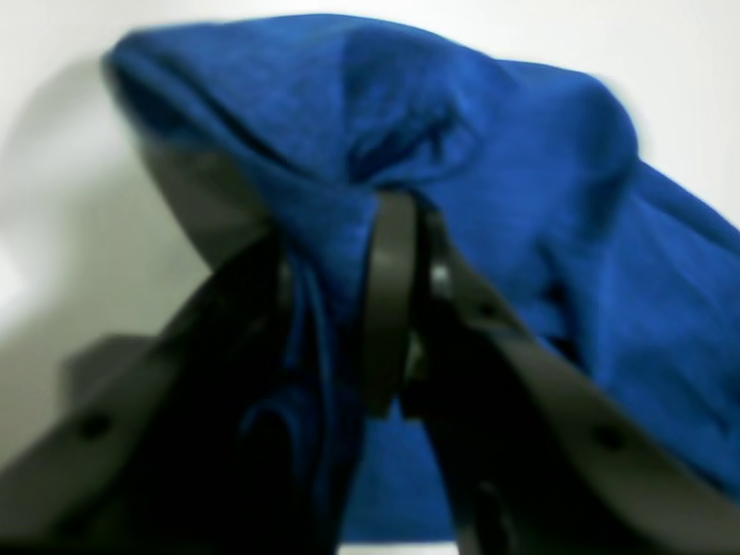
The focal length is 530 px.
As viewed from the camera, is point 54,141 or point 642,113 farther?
point 642,113

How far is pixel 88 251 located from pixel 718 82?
293 mm

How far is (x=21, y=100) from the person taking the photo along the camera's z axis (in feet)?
0.36

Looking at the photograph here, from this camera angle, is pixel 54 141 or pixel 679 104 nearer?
pixel 54 141

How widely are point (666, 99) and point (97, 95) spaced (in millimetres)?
236

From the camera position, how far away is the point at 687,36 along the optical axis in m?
0.24

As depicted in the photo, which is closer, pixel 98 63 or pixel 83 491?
pixel 83 491

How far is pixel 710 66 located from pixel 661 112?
4.7cm

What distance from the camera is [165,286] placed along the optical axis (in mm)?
132

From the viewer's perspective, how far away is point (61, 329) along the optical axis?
0.399ft

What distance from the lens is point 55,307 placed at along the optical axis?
0.393 feet

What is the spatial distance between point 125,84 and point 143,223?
32 millimetres

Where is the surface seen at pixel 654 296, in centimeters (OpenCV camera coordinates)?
(11.3, 0.7, 21.4)

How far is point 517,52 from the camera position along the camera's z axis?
0.18 m

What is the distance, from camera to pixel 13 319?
116mm

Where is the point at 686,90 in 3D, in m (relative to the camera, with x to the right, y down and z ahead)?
(0.150, -0.089, 0.249)

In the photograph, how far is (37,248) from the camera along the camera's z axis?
4.56 inches
